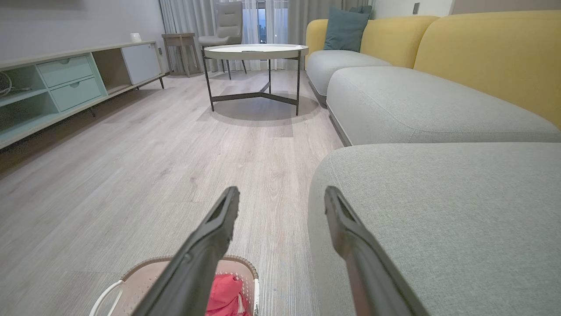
- camera to the round coffee table at (256, 52) distance pls
In metres, please. No need to be exact.
= 1.5
- Is the point at (152, 101) more in the foreground than the point at (81, 159)? Write 1 for yes and 0 for no.
= 0
- Measured from the camera, is the point at (264, 230) farther than the point at (494, 76)? Write 1 for yes and 0 for no.
= 0
- Pick the nearer of the point at (184, 107) and the point at (507, 168).
= point at (507, 168)
- Can you tell how far the point at (303, 48) is from the camera, in metres? No need to be exact.
= 1.6
- I'd like to know the distance between the point at (264, 230) and the point at (494, 76). In metres, please. No need to be exact.
= 1.2
- how far is it the round coffee table at (256, 52) to the point at (507, 168)
In metres, please. No need to be exact.
= 1.5
